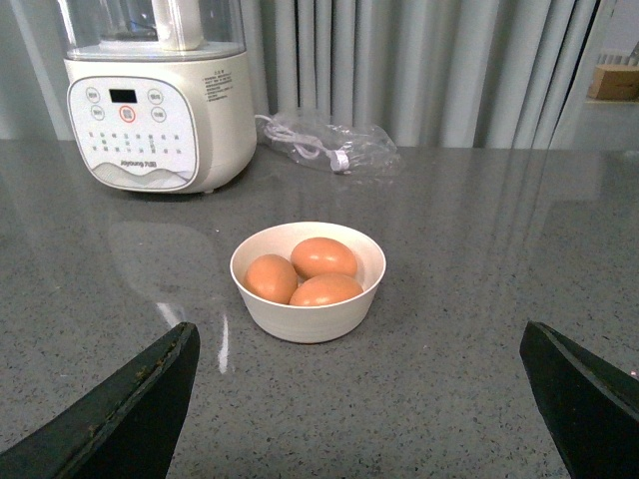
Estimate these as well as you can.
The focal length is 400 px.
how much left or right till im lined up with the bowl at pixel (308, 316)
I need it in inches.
0.7 in left.
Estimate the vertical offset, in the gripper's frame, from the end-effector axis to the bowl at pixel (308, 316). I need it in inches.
4.2 in down.
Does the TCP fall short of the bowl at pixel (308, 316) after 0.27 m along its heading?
no
